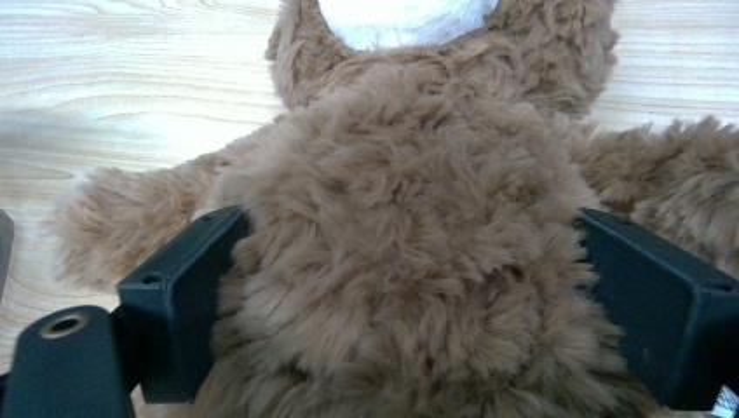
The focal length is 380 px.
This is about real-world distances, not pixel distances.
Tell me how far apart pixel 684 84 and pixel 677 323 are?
196 mm

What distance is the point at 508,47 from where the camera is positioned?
0.148 metres

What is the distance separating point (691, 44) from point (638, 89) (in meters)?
0.045

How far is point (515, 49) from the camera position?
149mm

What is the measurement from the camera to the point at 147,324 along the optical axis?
0.063 m

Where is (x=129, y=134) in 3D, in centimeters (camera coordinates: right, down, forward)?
(-16.0, -4.9, 25.2)

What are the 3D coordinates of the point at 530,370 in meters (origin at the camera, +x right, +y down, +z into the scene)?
(0.032, 0.032, 0.074)

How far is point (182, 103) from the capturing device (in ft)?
0.842

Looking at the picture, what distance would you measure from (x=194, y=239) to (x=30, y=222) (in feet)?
0.773

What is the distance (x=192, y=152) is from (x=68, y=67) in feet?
0.534

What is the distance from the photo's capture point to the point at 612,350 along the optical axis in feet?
0.245

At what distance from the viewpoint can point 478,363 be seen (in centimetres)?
7.3

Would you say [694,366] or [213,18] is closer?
[694,366]

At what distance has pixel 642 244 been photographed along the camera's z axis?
70 millimetres

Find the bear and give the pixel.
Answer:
[401,131]

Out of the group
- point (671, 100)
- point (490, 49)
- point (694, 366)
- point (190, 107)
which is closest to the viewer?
point (694, 366)

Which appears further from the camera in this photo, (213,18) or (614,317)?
(213,18)

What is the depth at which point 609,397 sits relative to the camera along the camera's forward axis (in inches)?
2.87
